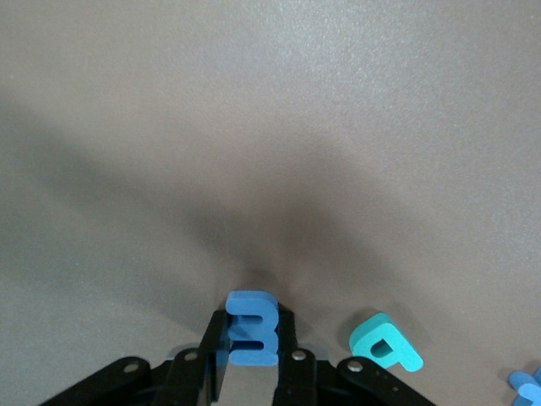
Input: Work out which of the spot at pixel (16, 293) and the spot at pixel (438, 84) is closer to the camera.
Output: spot at pixel (438, 84)
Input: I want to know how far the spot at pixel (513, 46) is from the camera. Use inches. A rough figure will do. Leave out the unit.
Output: 5
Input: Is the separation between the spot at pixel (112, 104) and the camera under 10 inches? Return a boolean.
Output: True
